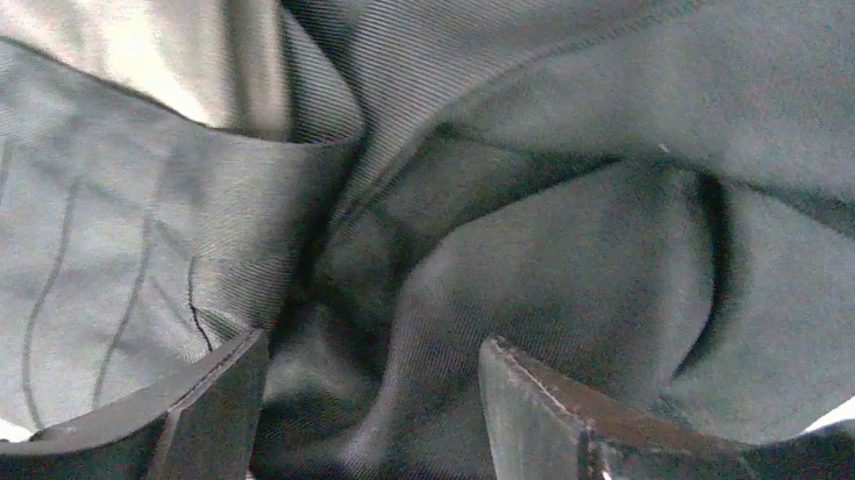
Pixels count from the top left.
hmm, the fabric seen at <600, 196>... left of my hand or right?
=> Right
